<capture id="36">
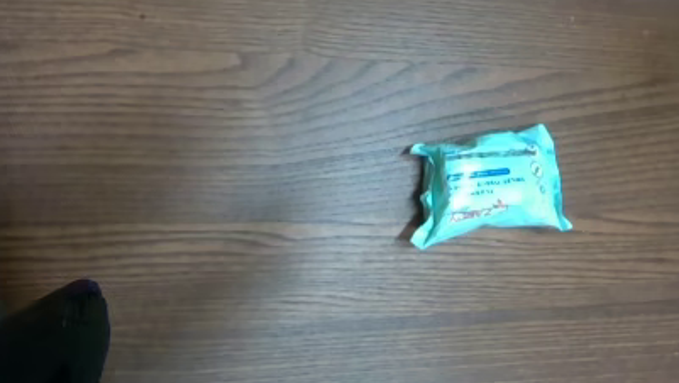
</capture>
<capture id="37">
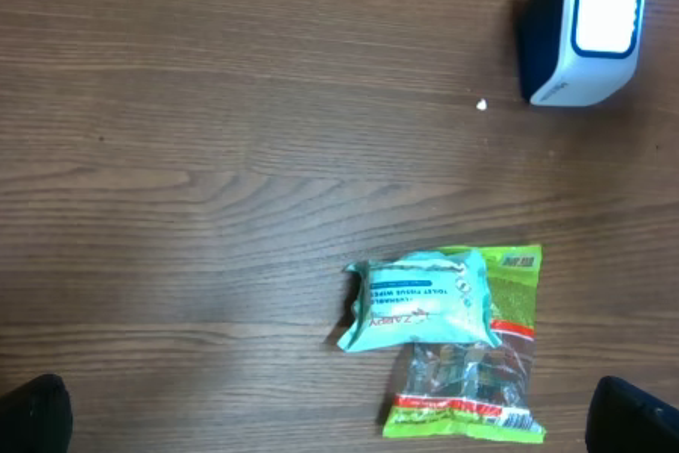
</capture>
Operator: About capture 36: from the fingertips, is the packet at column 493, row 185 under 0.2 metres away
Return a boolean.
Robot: False
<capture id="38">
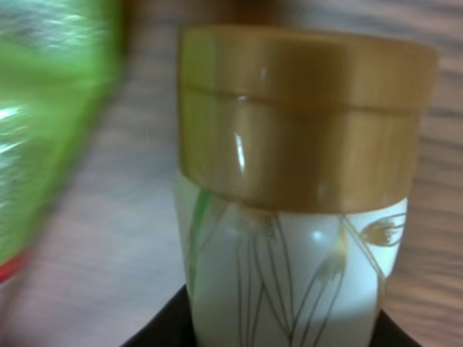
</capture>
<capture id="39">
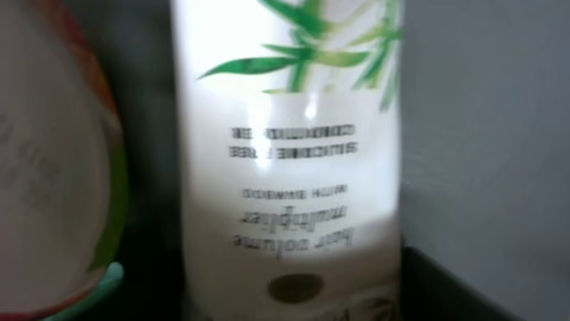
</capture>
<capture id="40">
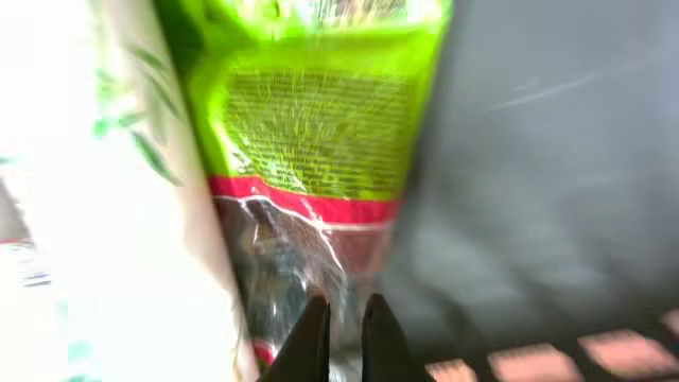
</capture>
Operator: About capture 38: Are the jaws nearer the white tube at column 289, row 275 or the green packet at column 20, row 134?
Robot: That's the white tube.
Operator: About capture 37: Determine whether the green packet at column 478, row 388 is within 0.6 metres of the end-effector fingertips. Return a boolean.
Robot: True
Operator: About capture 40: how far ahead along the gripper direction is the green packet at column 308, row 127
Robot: It's 0.037 metres.
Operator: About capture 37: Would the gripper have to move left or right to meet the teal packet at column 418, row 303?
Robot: Easy: right.
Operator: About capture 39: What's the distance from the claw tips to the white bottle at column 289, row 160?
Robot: 0.044 metres, roughly.
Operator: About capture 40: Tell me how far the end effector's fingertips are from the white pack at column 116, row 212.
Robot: About 0.075 metres.
